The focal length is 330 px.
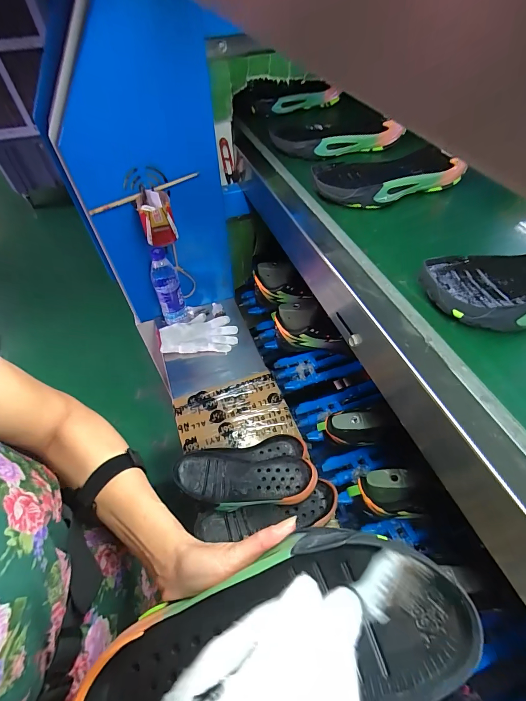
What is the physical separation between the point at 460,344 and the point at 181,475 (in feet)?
1.61

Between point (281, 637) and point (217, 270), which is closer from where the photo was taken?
point (281, 637)

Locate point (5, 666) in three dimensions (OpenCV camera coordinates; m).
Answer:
(-0.153, 0.188, 0.185)

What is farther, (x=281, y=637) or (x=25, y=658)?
(x=25, y=658)

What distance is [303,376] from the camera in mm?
827

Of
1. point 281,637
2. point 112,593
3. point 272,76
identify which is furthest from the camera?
point 272,76

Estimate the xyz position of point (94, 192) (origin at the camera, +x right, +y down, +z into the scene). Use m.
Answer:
(-0.629, -0.583, 1.220)

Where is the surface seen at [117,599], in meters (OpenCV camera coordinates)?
(-0.157, 0.270, 0.342)

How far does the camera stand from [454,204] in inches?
23.38

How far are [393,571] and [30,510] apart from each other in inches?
9.77

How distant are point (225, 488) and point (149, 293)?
0.54 m

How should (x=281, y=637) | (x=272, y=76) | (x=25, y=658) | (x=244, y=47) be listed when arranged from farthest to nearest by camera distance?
(x=272, y=76), (x=244, y=47), (x=25, y=658), (x=281, y=637)

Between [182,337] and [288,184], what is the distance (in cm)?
43.1

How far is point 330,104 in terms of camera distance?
803 millimetres

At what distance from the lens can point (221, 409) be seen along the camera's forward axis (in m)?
0.73

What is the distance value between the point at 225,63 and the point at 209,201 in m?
0.24

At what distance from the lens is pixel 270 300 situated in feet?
3.07

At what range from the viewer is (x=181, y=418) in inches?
28.10

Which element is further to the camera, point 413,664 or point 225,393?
point 225,393

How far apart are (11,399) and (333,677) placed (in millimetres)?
308

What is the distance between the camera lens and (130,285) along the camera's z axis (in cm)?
84.5

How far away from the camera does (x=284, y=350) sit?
1021mm

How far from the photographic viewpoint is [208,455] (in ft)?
2.02
